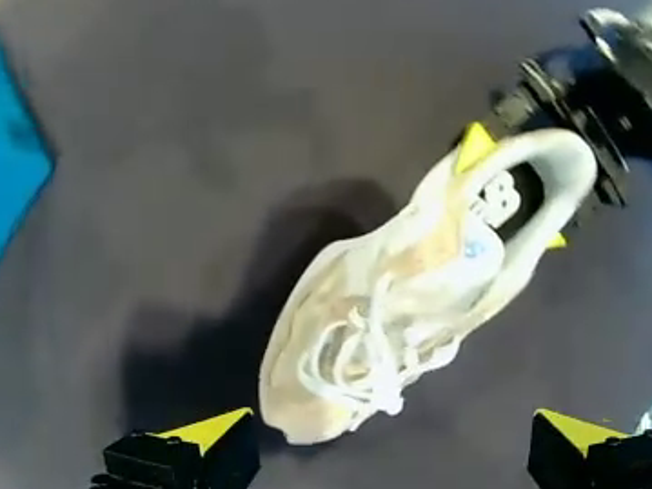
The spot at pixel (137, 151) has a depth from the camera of 0.304 m.
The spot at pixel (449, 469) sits 0.305 m from the camera.
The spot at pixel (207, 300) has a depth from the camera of 0.304 m.
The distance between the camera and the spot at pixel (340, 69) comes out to 0.306 m.
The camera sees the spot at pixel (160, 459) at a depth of 0.070 m.
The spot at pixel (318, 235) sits 0.305 m from the camera.
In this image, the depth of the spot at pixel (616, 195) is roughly 0.228 m.
